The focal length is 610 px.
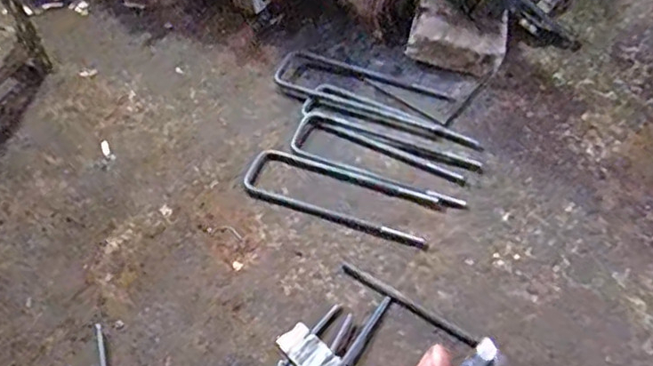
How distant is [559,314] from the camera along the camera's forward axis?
100.9 cm

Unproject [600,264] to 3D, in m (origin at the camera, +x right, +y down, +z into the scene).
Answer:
(0.482, 0.143, 1.065)

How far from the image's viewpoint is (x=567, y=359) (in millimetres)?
961

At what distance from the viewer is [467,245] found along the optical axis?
1091mm

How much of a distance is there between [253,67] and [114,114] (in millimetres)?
312

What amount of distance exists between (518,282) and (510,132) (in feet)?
1.227

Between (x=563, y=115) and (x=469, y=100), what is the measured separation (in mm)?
200

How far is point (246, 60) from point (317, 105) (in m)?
0.209

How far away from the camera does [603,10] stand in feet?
5.041

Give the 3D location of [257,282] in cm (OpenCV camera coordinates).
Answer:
(-11.9, 17.2, 105.4)

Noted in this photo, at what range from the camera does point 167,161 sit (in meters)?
1.221

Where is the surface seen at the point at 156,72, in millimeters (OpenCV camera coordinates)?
(-379, -246, 1369)

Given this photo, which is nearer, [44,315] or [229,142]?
[44,315]

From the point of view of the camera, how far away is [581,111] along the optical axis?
1.281 meters

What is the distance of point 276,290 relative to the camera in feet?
3.441

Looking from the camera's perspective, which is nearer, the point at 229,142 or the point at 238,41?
the point at 229,142

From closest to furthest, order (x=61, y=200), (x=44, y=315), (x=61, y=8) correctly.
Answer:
(x=44, y=315)
(x=61, y=200)
(x=61, y=8)

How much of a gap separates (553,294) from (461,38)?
55.9 centimetres

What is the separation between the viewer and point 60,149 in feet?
4.100

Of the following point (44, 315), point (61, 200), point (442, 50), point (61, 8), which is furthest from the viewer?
point (61, 8)

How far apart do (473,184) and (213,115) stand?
1.810ft

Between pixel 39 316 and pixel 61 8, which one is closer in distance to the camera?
pixel 39 316

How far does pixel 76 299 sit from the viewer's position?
1015 mm
